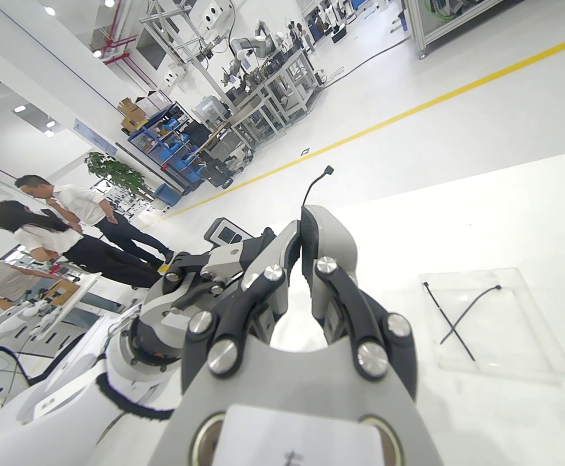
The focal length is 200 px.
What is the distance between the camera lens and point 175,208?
4699 mm

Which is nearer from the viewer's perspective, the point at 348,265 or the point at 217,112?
the point at 348,265

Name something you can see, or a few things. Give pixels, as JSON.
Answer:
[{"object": "thin black zip tie", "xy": [329, 170]}, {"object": "clear flat tray", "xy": [507, 282]}]

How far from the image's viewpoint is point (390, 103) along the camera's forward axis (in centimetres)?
211.7

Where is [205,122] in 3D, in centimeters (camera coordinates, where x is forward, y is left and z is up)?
(372.1, 179.5, 180.8)

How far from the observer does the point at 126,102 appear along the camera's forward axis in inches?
149.36

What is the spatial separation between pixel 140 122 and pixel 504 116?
210.05 inches

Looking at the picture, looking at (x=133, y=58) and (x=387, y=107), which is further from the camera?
(x=133, y=58)

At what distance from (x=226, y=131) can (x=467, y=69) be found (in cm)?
357.9

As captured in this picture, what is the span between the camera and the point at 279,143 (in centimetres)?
345.4

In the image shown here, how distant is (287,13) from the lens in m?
4.46

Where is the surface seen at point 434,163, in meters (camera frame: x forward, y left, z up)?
(1.318, -0.908, 0.364)

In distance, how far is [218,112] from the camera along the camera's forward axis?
3.75 meters

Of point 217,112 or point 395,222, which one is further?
point 217,112

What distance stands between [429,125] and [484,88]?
1.435 feet

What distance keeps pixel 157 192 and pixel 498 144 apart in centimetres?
569.2

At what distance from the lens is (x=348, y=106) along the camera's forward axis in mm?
2735

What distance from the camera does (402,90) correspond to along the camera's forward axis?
7.046 feet
